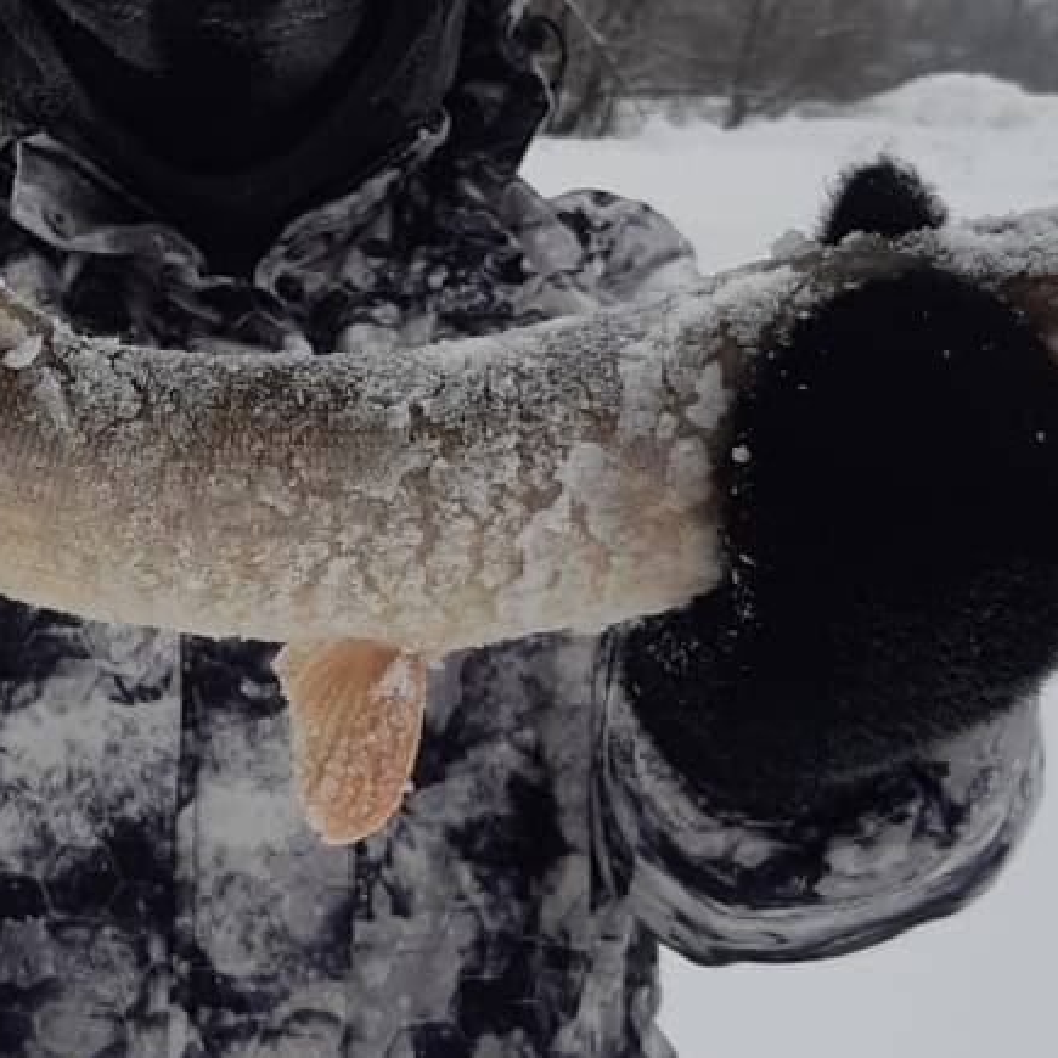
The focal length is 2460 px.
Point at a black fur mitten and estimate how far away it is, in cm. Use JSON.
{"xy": [888, 541], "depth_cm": 66.6}
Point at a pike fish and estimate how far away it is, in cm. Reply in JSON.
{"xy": [419, 429], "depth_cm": 70.7}
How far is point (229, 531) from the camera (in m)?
0.709
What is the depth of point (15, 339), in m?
0.704
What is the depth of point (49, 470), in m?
0.704
